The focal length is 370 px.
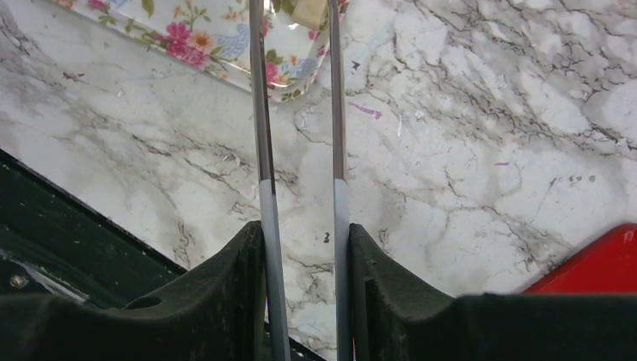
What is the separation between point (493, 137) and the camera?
0.973ft

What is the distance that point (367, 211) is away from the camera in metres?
0.30

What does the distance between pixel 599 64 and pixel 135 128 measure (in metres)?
0.36

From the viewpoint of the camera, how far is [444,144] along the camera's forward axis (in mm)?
295

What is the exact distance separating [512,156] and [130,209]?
0.31 metres

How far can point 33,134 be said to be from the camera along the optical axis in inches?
10.59

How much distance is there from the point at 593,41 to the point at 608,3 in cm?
2.8

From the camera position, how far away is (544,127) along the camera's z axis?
298 mm

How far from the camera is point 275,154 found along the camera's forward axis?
28.7cm

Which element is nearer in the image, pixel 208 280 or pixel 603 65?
pixel 208 280

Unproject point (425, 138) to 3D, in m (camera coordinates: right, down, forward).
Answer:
(0.084, -0.033, 0.293)

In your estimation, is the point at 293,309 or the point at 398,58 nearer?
the point at 398,58

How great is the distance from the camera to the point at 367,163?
0.29 meters

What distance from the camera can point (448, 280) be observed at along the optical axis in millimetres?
327

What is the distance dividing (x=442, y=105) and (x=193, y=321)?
0.27 meters

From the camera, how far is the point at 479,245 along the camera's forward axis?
0.32 meters

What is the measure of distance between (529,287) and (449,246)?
92mm

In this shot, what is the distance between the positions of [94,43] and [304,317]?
266 millimetres

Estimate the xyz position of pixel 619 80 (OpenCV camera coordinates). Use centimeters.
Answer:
(24.1, -8.0, 29.3)

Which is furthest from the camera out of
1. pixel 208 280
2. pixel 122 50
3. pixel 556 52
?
pixel 556 52

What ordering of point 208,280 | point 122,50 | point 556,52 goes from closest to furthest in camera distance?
point 208,280
point 122,50
point 556,52

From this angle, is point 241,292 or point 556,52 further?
point 556,52

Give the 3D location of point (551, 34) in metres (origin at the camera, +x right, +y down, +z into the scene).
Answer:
(0.177, -0.111, 0.280)
